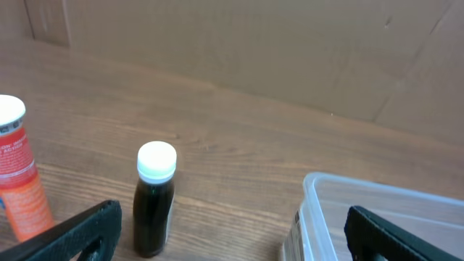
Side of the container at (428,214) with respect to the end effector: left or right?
Right

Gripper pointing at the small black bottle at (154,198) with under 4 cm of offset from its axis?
No

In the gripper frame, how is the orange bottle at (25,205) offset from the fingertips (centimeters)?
Left: 16.4 cm, down: 6.2 cm, forward: 6.9 cm

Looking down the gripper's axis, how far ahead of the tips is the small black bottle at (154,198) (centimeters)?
7.3 cm

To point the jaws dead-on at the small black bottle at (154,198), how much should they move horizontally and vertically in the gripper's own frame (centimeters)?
Left: 6.2 cm, down: 5.8 cm

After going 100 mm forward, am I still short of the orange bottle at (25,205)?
No

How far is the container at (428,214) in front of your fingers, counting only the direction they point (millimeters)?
112 mm

